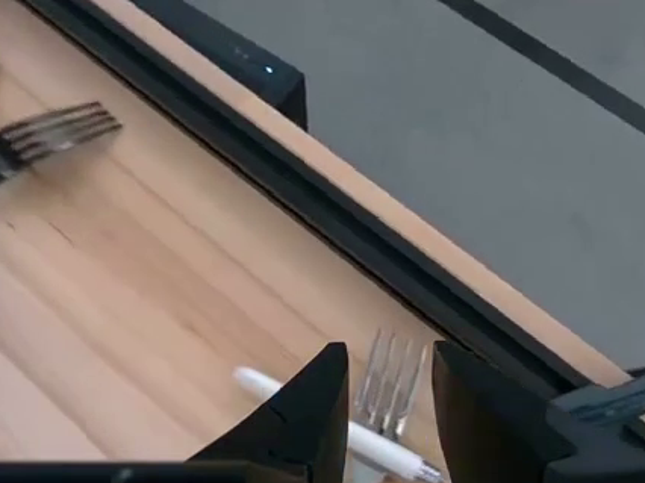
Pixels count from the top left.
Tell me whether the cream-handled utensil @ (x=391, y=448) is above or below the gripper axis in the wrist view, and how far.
8.6 centimeters down

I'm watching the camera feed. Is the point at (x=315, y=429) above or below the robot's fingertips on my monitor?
below

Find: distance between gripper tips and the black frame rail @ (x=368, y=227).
12.7 centimeters

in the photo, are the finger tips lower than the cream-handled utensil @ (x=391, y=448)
no

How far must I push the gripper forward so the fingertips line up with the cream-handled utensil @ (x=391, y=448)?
7.2 centimeters

